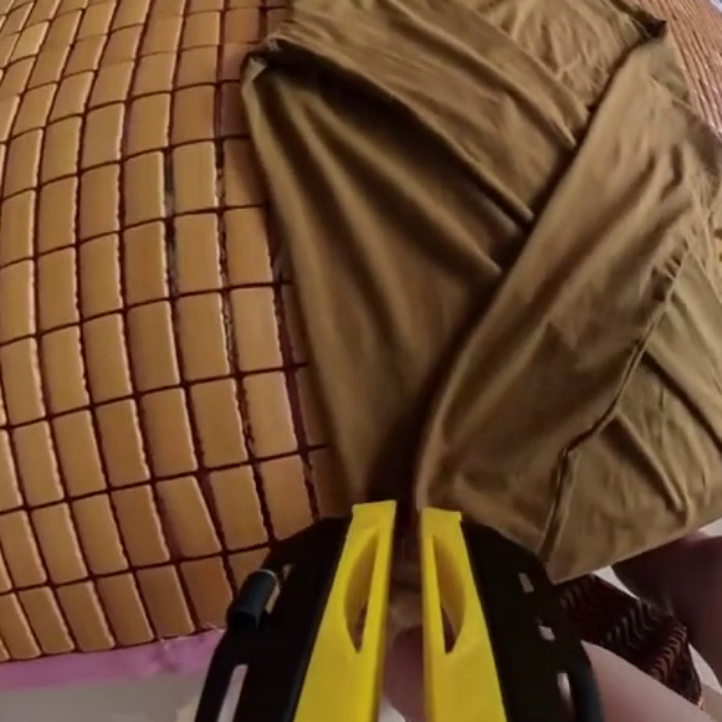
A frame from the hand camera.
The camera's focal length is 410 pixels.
### Which of the surface at <640, 230> and the surface at <543, 321> is at the front, depth-wise?
(a) the surface at <543, 321> (b) the surface at <640, 230>
(a)

### Is it the surface at <563, 308> or the surface at <150, 375> that's farther from the camera?
(a) the surface at <563, 308> (b) the surface at <150, 375>
(a)

### At what distance from the camera does the surface at <127, 484> appear?
(a) 3.8 inches (b) 33.7 inches (c) 7.9 inches (d) 16.3 inches
(c)

### Need depth of the surface at <140, 590> from the camera.
(a) 7.6 inches (b) 4.0 inches (c) 2.1 inches (d) 14.3 inches
(a)

### Depth of the surface at <388, 449> from the viewer?
(a) 19.2 inches (b) 9.1 inches
(b)

### Not the pixel distance, the real one: how far is the surface at <388, 449> from the surface at <140, 590>?
(a) 10.2 inches (b) 6.5 inches (c) 2.7 inches (d) 4.2 inches
(b)

